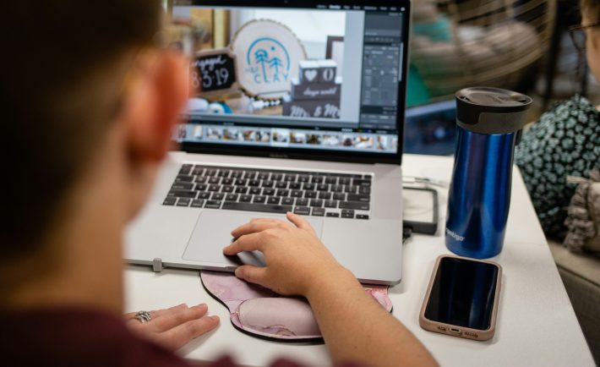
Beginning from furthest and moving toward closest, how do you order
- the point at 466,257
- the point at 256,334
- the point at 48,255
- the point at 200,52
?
the point at 200,52, the point at 466,257, the point at 256,334, the point at 48,255

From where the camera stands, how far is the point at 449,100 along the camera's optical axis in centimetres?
276

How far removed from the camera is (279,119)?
117 centimetres

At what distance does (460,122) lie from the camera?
3.10 ft

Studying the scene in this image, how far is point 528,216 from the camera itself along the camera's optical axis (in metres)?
1.13

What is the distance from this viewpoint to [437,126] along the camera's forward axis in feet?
9.31

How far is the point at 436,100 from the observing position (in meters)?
2.73

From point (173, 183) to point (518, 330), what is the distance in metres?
0.63

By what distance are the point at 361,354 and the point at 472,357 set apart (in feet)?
0.53

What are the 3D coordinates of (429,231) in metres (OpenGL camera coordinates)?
(0.22, -0.08, -1.06)

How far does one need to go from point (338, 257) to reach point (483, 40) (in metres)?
1.98

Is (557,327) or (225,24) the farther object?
(225,24)

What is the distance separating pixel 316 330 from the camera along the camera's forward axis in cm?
79

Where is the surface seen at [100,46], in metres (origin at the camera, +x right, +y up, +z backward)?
(-0.11, 0.08, -0.36)

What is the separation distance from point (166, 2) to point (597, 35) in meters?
0.85

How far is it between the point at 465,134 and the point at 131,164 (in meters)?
0.64

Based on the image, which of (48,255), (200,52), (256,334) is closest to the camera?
(48,255)

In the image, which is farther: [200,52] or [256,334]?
[200,52]

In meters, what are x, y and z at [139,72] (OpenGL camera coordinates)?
(-0.10, 0.07, -0.40)

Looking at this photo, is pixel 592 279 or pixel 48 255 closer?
pixel 48 255

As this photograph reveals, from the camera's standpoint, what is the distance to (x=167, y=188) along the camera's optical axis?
43.9 inches

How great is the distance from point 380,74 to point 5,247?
85 centimetres

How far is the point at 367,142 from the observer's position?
3.80 feet
